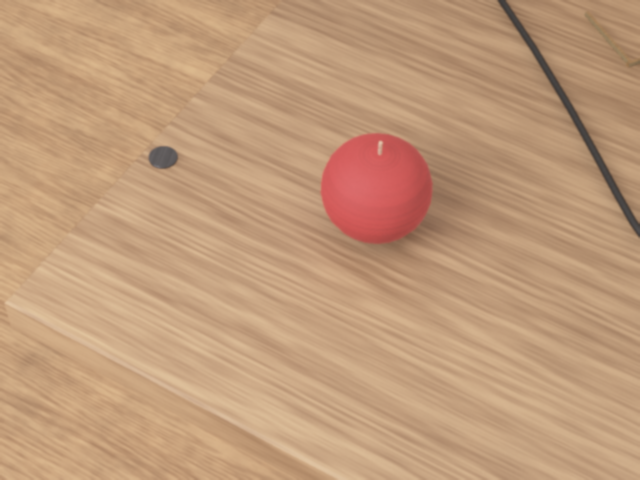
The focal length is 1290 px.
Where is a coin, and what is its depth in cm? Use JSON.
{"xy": [163, 157], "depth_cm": 91.3}
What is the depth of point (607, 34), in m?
1.003
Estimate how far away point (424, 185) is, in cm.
83.7
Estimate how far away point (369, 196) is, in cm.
82.2
